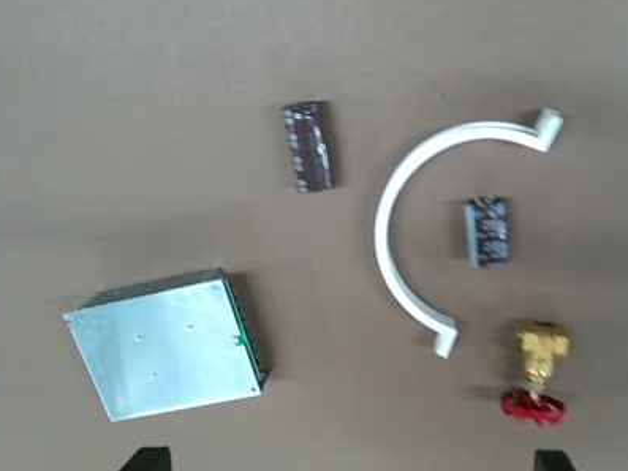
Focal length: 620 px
> whether the spot at pixel x=445, y=57 is farther from the viewer than the spot at pixel x=143, y=383
True or false?
false
> What's the z-distance of the spot at pixel x=421, y=269 from the camera, in mm? Number only.
472
> depth of the spot at pixel x=424, y=308
Report lengths in mm. Number only.
463
